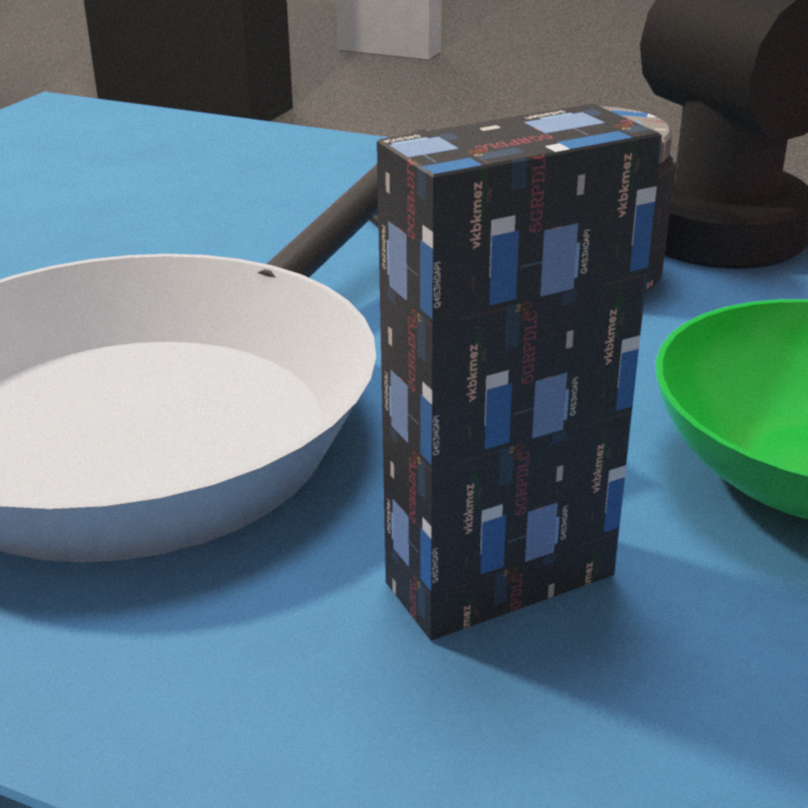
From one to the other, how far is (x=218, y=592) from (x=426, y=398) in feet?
0.448

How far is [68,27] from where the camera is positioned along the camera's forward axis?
13.854ft

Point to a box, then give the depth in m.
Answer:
(509,355), 0.394 m

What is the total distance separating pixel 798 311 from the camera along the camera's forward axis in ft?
1.914

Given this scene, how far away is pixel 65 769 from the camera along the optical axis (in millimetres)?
390

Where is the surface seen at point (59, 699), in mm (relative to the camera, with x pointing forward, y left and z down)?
(418, 124, 106)

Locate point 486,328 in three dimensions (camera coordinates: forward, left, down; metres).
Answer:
(0.384, -0.027, -0.025)

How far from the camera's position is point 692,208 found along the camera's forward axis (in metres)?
0.728

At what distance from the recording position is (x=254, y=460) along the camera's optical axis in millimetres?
543

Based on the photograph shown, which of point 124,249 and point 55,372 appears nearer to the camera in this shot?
point 55,372

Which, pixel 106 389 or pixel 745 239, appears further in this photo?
pixel 745 239

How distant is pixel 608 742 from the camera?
1.308ft

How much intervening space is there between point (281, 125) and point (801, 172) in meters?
2.179

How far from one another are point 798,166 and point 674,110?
520mm

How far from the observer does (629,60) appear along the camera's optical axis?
3.776 m

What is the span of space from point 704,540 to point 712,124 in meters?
0.323

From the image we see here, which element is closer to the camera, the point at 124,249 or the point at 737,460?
the point at 737,460

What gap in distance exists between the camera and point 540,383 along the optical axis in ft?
1.332
